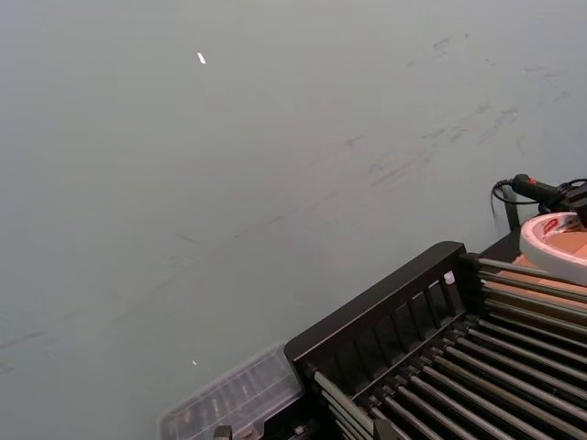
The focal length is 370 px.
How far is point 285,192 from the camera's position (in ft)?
1.448

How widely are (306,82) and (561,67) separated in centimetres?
46.2

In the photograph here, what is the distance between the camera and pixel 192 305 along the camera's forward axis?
44.8 cm

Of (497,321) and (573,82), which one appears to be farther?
(573,82)

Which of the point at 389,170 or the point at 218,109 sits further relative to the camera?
the point at 389,170

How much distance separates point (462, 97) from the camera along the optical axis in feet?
1.686

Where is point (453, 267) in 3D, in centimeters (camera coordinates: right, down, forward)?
(18.1, 5.4, 41.9)

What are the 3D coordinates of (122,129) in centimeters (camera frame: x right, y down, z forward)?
(-17.3, -9.0, 35.9)

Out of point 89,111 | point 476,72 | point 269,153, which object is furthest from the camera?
point 476,72

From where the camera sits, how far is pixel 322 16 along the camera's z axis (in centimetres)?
38.4

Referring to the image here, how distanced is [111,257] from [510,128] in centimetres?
59.9

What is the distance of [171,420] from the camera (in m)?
0.440

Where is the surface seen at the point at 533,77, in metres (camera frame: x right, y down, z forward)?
(0.370, -0.223, 0.563)

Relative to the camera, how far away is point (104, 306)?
0.418m

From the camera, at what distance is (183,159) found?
1.272 feet

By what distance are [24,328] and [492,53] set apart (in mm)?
697

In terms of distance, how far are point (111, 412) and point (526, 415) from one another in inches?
18.09

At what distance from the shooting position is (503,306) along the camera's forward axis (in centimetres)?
39.5

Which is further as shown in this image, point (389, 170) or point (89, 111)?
point (389, 170)

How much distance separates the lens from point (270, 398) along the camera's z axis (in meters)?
0.390

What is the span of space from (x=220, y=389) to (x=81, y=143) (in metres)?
0.337

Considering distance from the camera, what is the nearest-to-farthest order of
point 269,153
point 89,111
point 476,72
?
point 89,111 → point 269,153 → point 476,72

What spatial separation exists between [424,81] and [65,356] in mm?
561
